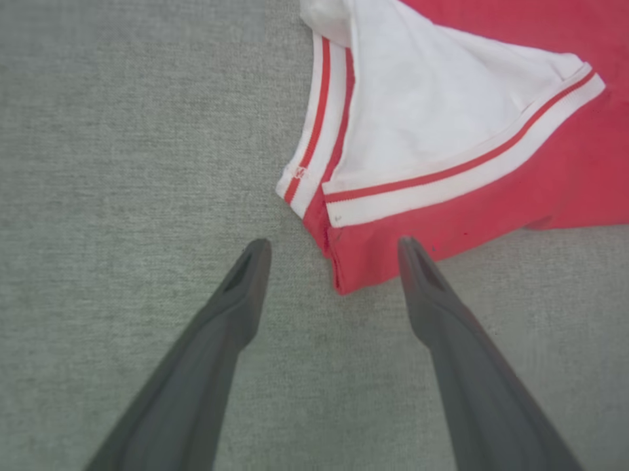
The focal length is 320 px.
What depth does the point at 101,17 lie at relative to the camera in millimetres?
145

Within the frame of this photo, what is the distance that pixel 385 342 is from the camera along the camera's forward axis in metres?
0.142

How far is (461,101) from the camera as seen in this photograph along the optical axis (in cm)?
13.7

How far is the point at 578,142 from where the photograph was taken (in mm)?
168

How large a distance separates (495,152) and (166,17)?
163 millimetres

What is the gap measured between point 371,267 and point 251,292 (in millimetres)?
67

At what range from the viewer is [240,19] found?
0.152 meters

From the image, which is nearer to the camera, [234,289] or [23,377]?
[234,289]

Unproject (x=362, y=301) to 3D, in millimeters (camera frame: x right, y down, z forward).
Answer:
(22, 29, 142)

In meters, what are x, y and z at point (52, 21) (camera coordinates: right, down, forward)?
(-0.115, -0.094, 0.143)

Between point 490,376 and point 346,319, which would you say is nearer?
point 490,376

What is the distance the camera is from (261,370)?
13.6 centimetres

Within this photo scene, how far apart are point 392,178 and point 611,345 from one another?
0.158 metres

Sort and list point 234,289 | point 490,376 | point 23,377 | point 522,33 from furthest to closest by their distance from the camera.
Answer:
1. point 522,33
2. point 23,377
3. point 234,289
4. point 490,376

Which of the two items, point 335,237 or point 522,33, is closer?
point 335,237

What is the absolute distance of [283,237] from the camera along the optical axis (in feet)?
0.460

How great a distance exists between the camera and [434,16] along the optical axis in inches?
6.29

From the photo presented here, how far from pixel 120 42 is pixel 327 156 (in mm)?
104

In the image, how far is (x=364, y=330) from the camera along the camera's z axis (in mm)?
141

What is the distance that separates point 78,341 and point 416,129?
6.23 inches

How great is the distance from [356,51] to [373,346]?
0.126 meters

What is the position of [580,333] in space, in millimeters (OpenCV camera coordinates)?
(141, 53, 155)

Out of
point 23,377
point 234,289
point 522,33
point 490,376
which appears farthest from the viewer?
point 522,33
